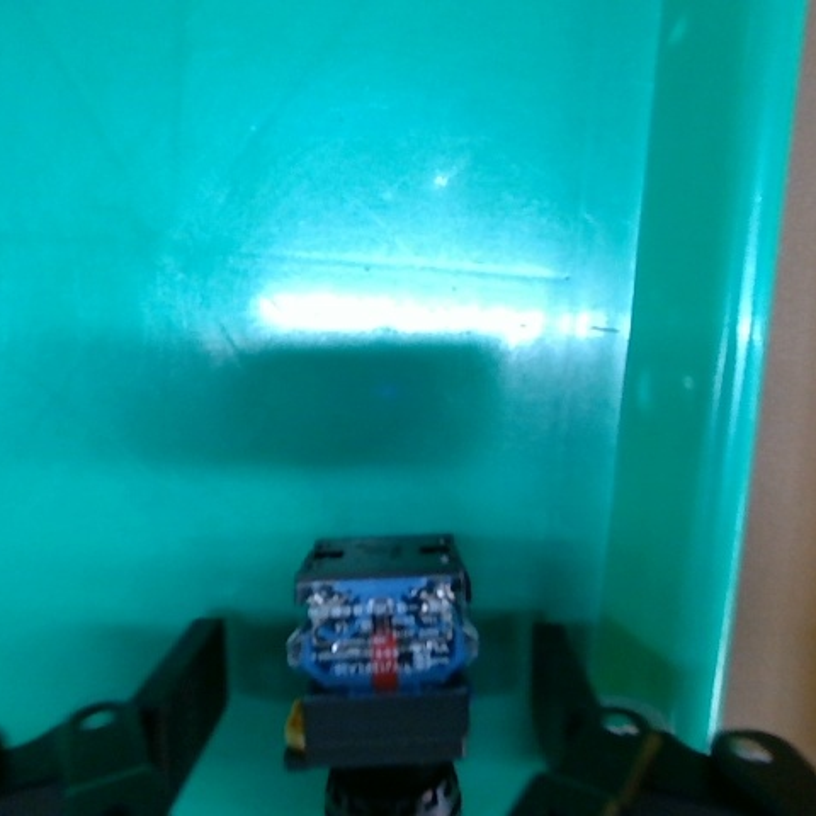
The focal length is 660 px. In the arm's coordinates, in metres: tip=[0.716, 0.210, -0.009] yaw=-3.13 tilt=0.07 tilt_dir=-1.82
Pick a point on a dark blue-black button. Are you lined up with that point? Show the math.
Dark blue-black button: at (379, 655)
Going straight down, the gripper lands at: (384, 650)
Gap right in the image ≈ 0.000 m
Gap up in the image ≈ 0.013 m
Image right, in the arm's axes = (cos(yaw), sin(yaw)) = (cos(-3.13), sin(-3.13)) = (-1.000, -0.012)
Image up, in the arm's axes = (-sin(yaw), cos(yaw)) = (0.012, -1.000)
Move = gap right × image right + gap up × image up = 0.000 × (-1.000, -0.012) + 0.013 × (0.012, -1.000) = (0.000, -0.013) m
Target = tip + move = (0.716, 0.210) + (0.000, -0.013) = (0.716, 0.197) m
Distance to move = √(0.000² + (-0.013)²) = 0.013 m
Lined up (within 0.02 m)? 0.013 < 0.02, so yes
